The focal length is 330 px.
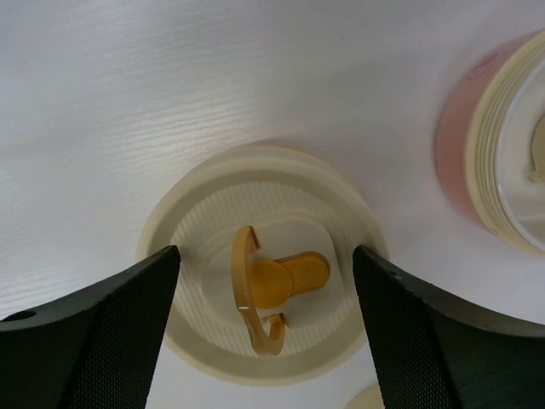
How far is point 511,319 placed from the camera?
7.5 centimetres

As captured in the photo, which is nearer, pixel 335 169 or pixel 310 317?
pixel 310 317

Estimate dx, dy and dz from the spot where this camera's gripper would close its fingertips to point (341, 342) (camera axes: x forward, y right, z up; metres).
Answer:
(0.006, 0.036, -0.043)

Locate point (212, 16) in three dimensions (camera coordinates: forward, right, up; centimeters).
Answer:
(17.9, -3.2, 10.3)

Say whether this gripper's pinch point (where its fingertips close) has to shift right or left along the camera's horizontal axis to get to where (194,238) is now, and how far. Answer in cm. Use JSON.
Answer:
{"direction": "left", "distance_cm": 3.1}

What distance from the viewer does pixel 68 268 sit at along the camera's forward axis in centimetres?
21.9

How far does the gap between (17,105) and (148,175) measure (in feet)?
0.277

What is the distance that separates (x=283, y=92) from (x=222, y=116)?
0.122 ft

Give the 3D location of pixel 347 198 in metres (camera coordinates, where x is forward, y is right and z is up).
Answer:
(0.139, 0.031, 0.003)

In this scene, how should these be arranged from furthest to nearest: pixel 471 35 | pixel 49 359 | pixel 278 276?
pixel 471 35 → pixel 278 276 → pixel 49 359

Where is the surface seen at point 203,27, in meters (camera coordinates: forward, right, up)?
(0.181, -0.037, 0.098)

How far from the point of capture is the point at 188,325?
0.526 ft

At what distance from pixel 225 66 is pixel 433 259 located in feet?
0.573

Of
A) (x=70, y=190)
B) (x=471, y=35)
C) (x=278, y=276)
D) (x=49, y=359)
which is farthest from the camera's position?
(x=70, y=190)

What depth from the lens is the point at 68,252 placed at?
8.52 inches

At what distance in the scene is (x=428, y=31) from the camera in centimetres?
18.0

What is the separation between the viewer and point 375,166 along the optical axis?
200 mm

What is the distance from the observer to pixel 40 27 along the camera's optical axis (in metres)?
0.182

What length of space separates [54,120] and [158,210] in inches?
4.26

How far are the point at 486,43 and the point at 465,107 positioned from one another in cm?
5.1

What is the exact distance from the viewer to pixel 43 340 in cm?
6.0

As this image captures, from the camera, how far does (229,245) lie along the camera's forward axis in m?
0.147

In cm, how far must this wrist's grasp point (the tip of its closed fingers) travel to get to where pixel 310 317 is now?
3.8

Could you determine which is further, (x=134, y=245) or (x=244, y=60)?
(x=134, y=245)

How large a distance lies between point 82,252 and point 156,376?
0.104 m

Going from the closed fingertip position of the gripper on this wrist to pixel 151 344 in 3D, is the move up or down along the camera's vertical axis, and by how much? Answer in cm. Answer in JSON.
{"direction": "down", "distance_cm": 2.7}
